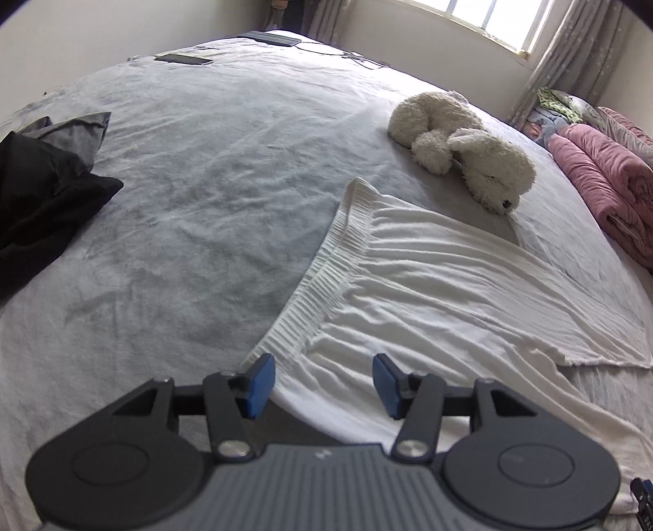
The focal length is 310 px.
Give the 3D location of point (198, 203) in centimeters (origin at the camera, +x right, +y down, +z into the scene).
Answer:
(-11.6, -8.0, 26.4)

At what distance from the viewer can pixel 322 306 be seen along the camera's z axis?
215 millimetres

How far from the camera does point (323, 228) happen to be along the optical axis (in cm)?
27.2

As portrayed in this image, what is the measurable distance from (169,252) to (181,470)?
8.10 inches

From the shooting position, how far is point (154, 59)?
1.894 ft

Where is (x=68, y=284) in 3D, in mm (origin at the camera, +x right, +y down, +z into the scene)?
(-198, -2, 177)

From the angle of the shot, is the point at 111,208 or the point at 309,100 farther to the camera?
the point at 309,100

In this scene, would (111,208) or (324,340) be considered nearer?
(324,340)

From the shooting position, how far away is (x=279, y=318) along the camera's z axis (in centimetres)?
19.4

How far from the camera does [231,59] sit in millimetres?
675

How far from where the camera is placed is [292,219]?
0.271 meters

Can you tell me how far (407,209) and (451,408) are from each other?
261 mm

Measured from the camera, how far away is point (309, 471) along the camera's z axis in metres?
0.053

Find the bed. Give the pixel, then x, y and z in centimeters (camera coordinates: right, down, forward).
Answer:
(204, 184), at (-11.9, -10.5, 28.2)

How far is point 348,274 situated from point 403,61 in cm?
240.1

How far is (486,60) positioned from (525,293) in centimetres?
233.6

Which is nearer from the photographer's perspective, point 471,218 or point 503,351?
point 503,351

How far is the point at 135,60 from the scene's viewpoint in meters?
0.559
